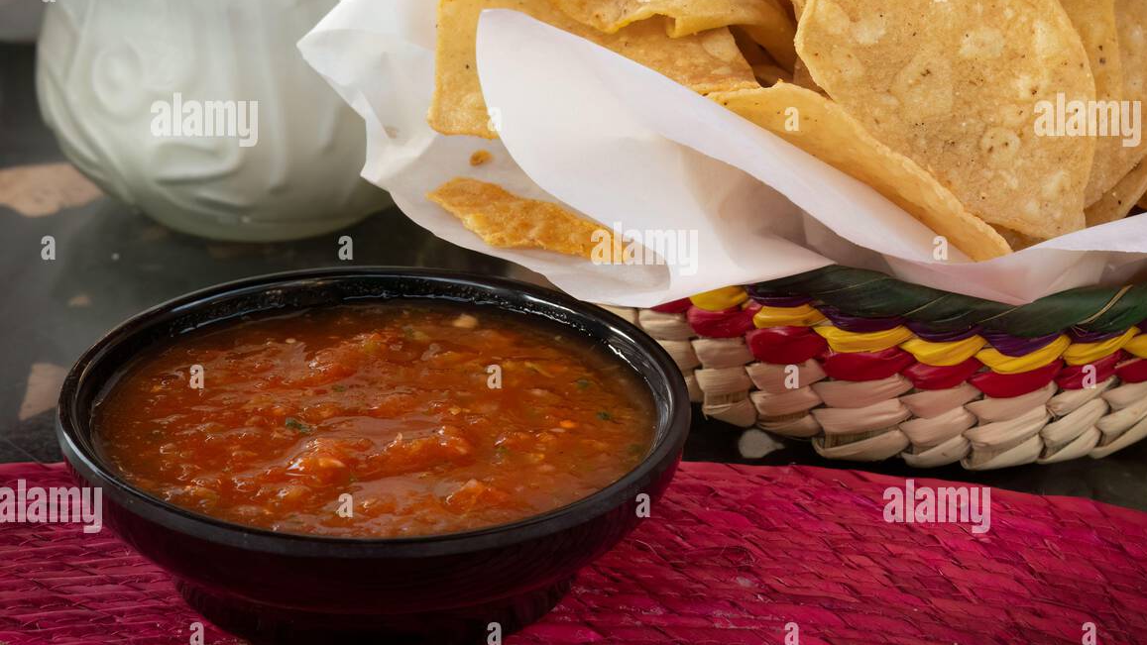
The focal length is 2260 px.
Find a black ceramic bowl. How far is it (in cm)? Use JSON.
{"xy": [373, 572], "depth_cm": 38.0}
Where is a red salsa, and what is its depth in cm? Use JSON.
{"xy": [377, 421], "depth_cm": 41.7}
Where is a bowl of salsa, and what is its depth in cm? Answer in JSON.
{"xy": [373, 453], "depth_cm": 40.6}
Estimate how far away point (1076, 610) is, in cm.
44.0
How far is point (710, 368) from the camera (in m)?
0.495
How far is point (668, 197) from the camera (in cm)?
46.6
